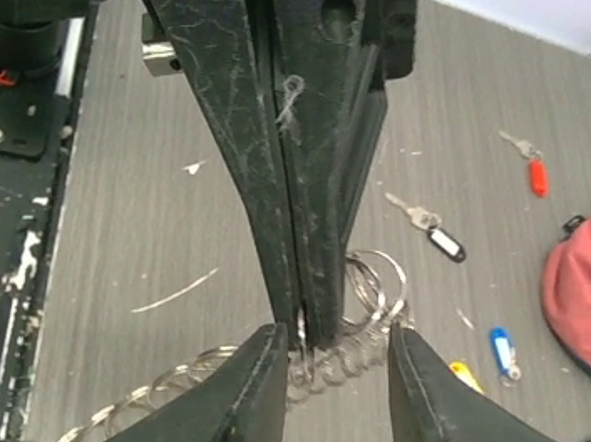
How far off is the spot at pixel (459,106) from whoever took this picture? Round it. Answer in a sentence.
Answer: Looking through the camera, the spot at pixel (459,106) is about 76 centimetres away.
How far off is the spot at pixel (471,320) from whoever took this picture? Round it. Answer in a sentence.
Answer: Looking through the camera, the spot at pixel (471,320) is about 63 centimetres away.
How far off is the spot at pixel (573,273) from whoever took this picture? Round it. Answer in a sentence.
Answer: Looking through the camera, the spot at pixel (573,273) is about 65 centimetres away.
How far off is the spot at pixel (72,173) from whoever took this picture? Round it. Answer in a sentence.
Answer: Looking through the camera, the spot at pixel (72,173) is about 55 centimetres away.
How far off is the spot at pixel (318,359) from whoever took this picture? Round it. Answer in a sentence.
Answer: Looking through the camera, the spot at pixel (318,359) is about 18 centimetres away.
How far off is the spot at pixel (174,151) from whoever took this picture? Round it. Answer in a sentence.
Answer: Looking through the camera, the spot at pixel (174,151) is about 59 centimetres away.
